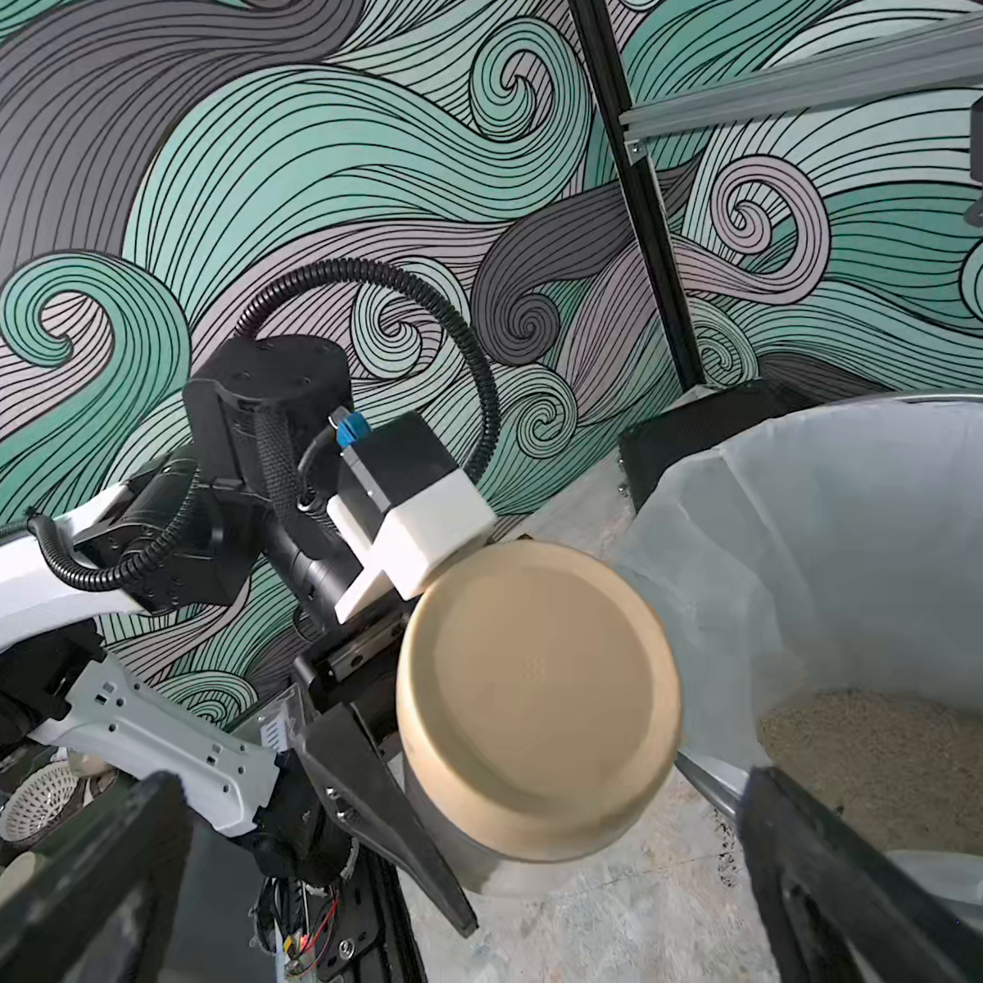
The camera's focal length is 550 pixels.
1. From the fingertips, how far forward (along the gripper axis) is the lid at pixel (x=541, y=707)? A rough figure will do.
4 cm.
2. The lid at pixel (x=541, y=707) right of the gripper? Write 1 for yes and 0 for no.
1
